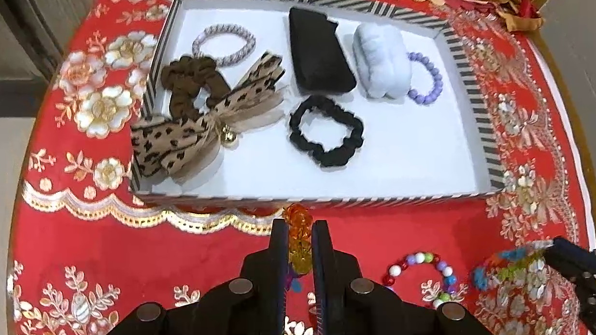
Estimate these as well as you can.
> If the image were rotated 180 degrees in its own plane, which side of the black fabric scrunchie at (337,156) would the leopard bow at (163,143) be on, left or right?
right
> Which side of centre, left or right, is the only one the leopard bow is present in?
left
